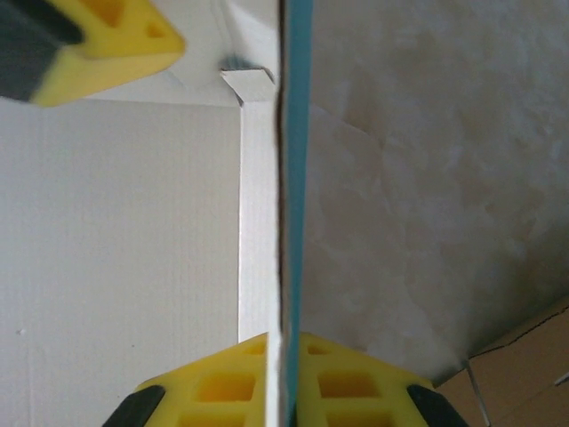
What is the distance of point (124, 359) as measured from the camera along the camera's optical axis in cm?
19.4

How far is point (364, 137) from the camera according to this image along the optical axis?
0.222 meters

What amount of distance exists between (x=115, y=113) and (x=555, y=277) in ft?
1.014

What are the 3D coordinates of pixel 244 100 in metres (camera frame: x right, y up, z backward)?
(-0.023, 0.068, -0.203)

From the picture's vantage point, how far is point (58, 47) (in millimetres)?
65

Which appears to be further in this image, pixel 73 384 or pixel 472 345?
pixel 472 345

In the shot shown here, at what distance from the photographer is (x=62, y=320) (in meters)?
0.188

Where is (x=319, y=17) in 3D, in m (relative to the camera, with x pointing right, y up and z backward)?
(0.022, 0.125, -0.218)

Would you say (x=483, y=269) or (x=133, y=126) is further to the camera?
(x=483, y=269)

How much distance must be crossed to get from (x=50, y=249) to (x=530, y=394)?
0.319 metres

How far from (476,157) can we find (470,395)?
159mm

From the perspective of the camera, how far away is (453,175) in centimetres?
23.3

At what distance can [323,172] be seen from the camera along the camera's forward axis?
217 millimetres

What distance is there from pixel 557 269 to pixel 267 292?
0.685 ft

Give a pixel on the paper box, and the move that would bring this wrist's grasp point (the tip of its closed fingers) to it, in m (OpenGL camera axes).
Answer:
(115, 222), offset (-0.095, 0.032, -0.101)

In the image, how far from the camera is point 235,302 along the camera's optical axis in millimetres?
205

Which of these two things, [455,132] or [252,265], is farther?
[455,132]

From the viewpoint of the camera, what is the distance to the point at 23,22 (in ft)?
0.198
